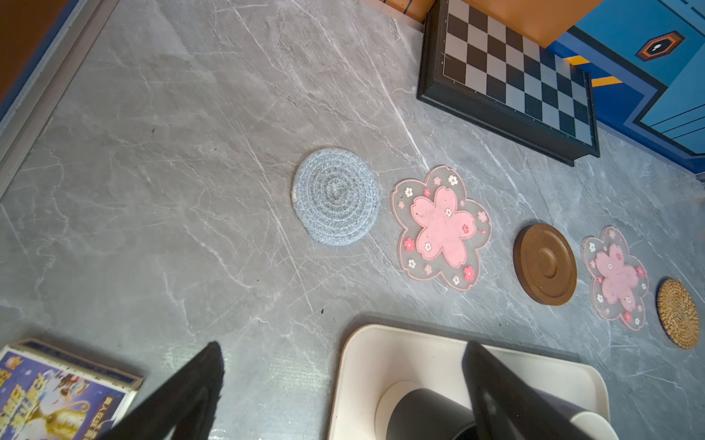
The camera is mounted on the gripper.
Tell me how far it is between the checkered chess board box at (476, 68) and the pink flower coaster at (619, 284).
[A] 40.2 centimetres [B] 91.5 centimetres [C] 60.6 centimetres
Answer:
[A]
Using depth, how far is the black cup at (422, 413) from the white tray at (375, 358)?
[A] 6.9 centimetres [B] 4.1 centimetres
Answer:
[A]
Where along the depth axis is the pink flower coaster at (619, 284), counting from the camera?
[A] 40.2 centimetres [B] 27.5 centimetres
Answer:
[A]
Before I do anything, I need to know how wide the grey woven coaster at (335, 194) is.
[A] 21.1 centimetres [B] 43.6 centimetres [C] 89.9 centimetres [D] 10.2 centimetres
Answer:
[D]
